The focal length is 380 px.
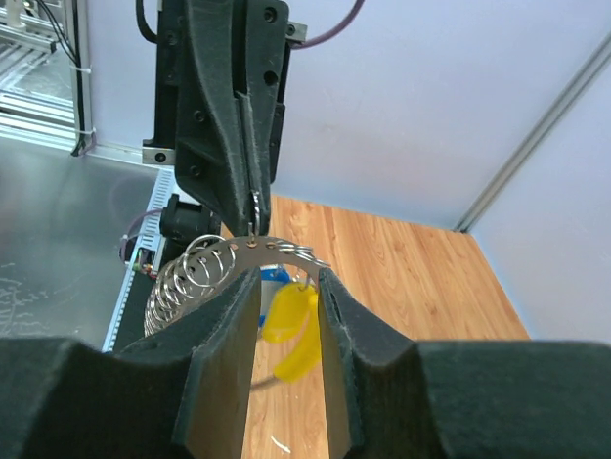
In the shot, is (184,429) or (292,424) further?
(292,424)

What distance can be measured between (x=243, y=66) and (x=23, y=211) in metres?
0.67

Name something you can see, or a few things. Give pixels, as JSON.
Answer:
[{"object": "keyring", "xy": [205, 266]}]

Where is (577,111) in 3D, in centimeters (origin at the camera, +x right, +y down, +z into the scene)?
(61.9, -27.0, 85.6)

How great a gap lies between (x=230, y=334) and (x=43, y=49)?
4.359 feet

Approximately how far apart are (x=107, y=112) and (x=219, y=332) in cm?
86.9

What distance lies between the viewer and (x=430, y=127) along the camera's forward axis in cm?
90.6

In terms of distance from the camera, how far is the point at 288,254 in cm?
16.4

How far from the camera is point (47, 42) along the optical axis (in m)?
1.07

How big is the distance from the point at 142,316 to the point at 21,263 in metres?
0.21

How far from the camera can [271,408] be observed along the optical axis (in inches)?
21.97

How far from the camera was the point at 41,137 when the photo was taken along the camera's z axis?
2.657 ft

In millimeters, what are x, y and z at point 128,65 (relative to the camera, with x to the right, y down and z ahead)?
(-349, -324, 740)

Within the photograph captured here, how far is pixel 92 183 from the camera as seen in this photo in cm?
76.4

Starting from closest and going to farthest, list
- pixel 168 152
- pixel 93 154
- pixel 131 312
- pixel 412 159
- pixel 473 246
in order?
pixel 168 152
pixel 131 312
pixel 93 154
pixel 412 159
pixel 473 246

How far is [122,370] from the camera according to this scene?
1.65 inches

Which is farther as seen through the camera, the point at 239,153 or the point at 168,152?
the point at 168,152

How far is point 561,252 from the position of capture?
2.729ft
